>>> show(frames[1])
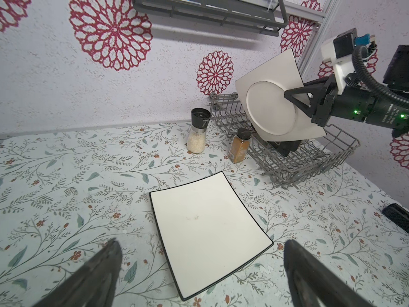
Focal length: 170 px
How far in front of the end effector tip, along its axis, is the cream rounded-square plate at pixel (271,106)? approximately 15.8 inches
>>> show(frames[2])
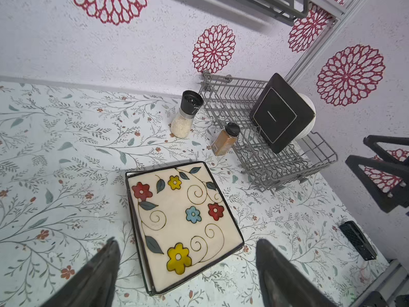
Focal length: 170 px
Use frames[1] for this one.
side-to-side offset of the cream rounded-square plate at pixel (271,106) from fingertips 7.3 inches to the right
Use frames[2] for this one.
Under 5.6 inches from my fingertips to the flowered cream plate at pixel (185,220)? no
